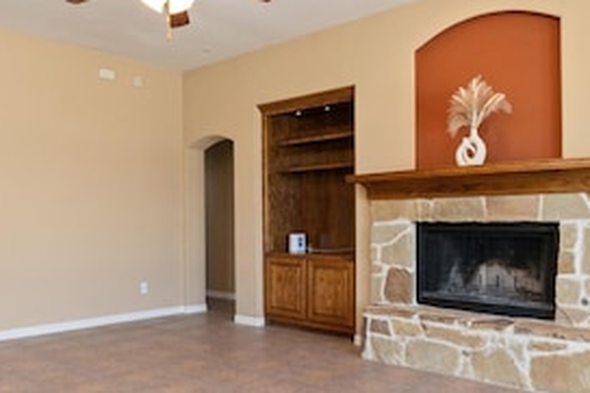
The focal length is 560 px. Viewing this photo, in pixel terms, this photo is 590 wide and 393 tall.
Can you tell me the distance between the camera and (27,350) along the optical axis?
16.6ft

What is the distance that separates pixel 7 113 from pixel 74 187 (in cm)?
107

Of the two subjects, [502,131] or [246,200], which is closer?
[502,131]

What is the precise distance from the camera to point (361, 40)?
18.9ft

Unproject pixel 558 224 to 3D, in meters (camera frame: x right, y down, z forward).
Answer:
(2.00, 0.24, 4.43)

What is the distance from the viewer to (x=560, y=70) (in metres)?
4.57

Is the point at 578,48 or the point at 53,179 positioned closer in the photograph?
the point at 578,48

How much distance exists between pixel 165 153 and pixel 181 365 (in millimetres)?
3378

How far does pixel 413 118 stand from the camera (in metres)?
5.33

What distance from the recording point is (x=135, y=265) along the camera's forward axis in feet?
22.3

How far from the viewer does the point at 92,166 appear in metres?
6.44

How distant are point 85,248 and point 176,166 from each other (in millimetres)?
1678

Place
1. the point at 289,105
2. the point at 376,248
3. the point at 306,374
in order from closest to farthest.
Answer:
the point at 306,374, the point at 376,248, the point at 289,105

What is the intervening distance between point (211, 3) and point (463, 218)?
9.71ft

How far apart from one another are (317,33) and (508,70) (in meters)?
2.08

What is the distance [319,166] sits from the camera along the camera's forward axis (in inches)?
261

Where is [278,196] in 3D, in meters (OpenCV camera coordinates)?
(-0.22, 0.03, 6.69)

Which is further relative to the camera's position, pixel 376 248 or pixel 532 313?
pixel 376 248

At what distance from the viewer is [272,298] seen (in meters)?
6.47

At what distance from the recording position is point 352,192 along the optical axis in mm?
6814

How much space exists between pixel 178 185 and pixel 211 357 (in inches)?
118

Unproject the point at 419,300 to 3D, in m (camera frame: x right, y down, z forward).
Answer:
(1.11, 0.97, 5.08)

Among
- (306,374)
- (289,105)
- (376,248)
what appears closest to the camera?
(306,374)
